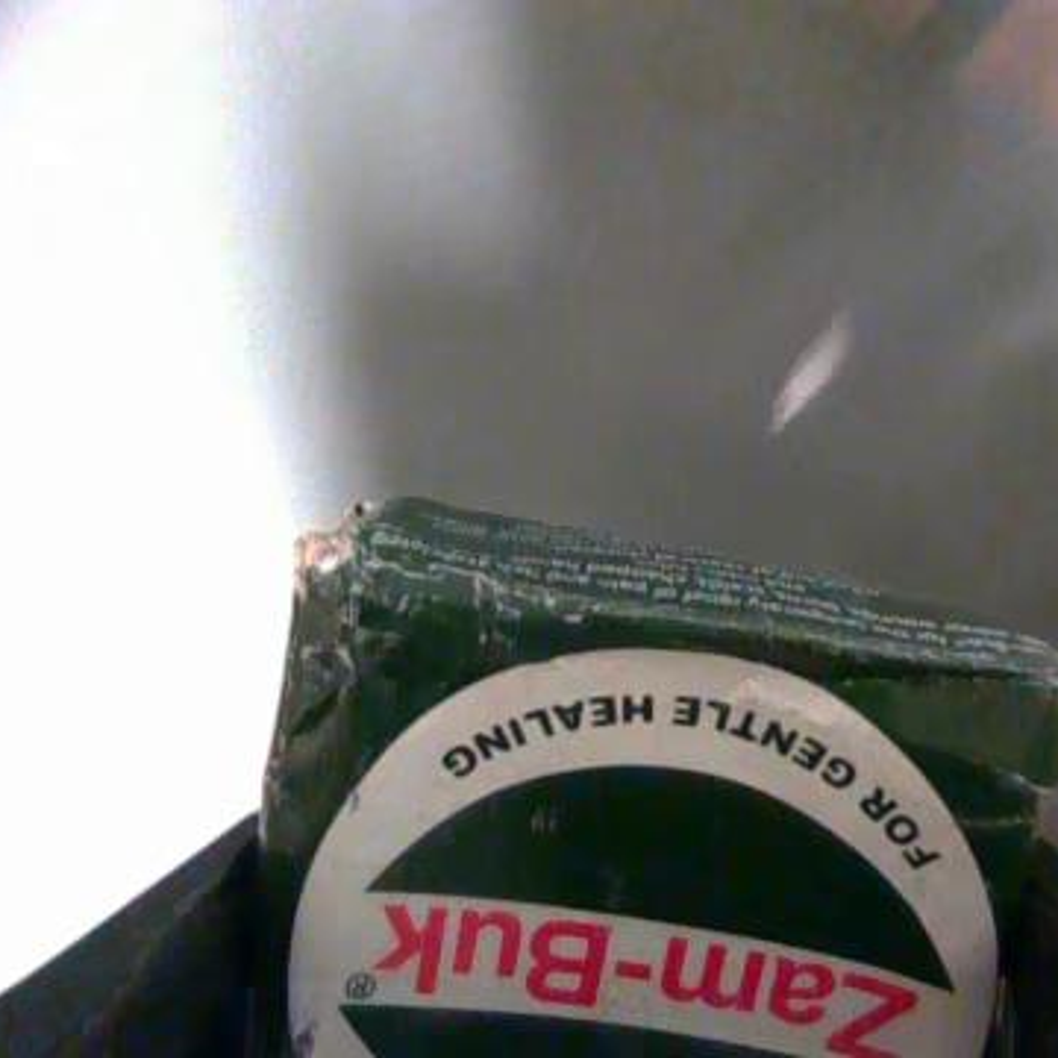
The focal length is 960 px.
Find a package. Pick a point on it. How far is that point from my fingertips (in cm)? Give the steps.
Where the fingertips would meet: at (594, 868), depth ≈ 9.5 cm
Package: at (659, 777), depth ≈ 6.8 cm
Ahead = object depth - fingertip depth = 6.8 - 9.5 = -2.7 cm
Right of the fingertips ≈ 0.5 cm
Down from the fingertips ≈ -1.6 cm
Straight-line distance = √(ahead² + right² + down²) = √((-2.7)² + 0.5² + (-1.6)²) = 3.2 cm
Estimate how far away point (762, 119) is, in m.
0.150
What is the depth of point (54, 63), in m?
0.140
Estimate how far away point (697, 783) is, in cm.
6.8
